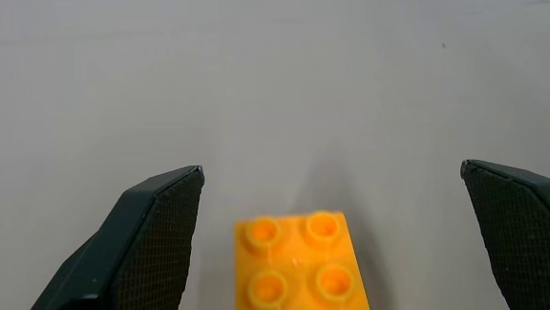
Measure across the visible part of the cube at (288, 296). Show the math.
True size: about 3.3 cm
Endpoints: (236, 303), (364, 287)
Size in the image = sqrt((364 - 236)^2 + (303 - 287)^2) = 129 px
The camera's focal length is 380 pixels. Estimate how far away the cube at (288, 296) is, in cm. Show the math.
Distance from the camera = focal length * true size / size in the image = 380 * 3.3 / 129 = 9.7 cm
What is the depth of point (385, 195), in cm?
16.1
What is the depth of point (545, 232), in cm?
6.8
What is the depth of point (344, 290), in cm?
9.9
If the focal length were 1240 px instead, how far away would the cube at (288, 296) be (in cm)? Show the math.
Distance from the camera = focal length * true size / size in the image = 1240 * 3.3 / 129 = 31.7 cm
